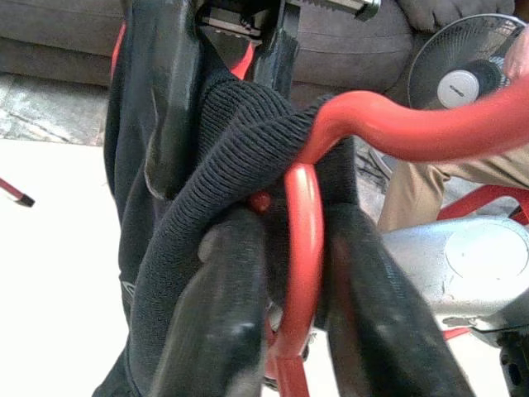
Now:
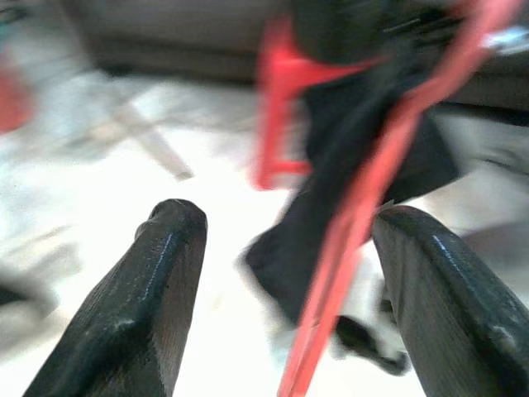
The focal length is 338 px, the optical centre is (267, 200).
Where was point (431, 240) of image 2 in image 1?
on the gripper
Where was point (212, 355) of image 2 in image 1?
out of view
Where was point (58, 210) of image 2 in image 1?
out of view
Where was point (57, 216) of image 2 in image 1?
out of view
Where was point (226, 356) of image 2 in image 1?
out of view
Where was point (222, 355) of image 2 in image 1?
out of view
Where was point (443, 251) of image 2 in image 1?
on the gripper
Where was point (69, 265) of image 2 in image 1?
out of view
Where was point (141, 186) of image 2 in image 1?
out of view
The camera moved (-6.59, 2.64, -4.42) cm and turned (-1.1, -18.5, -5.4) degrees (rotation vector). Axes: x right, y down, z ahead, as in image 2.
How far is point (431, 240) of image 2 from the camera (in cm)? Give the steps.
In image 1: it moves with the camera, so can't triangulate
Depth ≈ 7.5 cm
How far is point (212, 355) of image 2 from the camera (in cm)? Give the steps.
In image 1: out of view, so can't triangulate
Depth ≈ 80.9 cm
